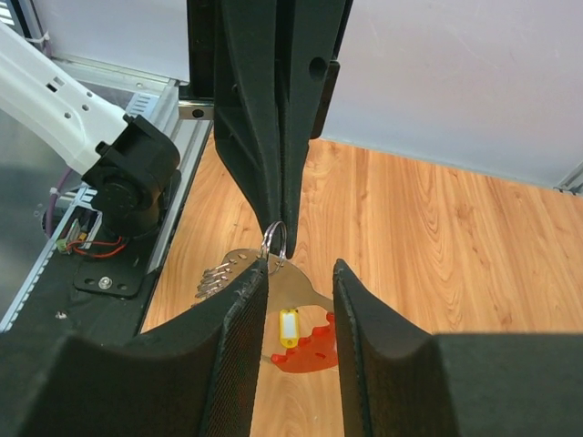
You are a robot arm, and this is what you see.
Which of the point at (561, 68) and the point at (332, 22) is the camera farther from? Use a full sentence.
Out of the point at (561, 68) and the point at (332, 22), the one further from the camera is the point at (561, 68).
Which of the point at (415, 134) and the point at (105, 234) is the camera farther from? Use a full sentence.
Out of the point at (415, 134) and the point at (105, 234), the one further from the camera is the point at (415, 134).
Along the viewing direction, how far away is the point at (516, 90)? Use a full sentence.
By my estimate, the point at (516, 90) is 63.3 cm from the camera.
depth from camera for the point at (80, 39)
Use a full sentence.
Along the camera's viewing axis, the point at (80, 39) is 65.6 cm out.
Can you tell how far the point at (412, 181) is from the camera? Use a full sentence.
From the lens, the point at (412, 181) is about 65.7 cm away.
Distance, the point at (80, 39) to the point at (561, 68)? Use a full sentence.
The 3D distance between the point at (80, 39) and the point at (561, 68) comes to 78.1 cm.
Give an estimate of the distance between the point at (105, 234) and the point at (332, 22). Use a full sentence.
Measured in 3D, the distance from the point at (105, 234) to the point at (332, 22) is 41.9 cm.
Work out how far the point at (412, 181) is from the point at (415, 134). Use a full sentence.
As the crow flies, the point at (412, 181) to the point at (415, 134) is 12.2 cm.
